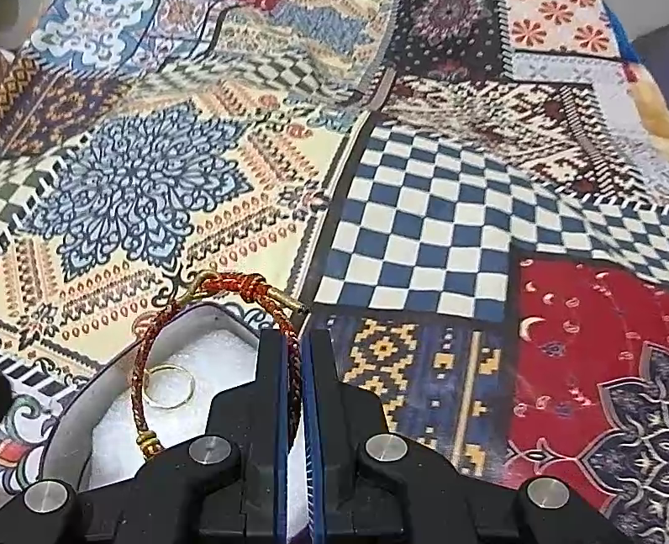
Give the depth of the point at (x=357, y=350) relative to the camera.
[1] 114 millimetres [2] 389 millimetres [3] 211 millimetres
3
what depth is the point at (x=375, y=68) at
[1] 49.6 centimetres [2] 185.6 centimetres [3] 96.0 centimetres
1
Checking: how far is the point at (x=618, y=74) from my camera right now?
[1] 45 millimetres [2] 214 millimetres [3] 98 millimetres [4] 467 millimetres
4
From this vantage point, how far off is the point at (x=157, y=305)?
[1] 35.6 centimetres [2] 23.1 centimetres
2
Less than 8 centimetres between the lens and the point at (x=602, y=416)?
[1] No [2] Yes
1
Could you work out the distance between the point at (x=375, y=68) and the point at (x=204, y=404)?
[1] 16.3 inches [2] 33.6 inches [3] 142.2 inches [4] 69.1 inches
1
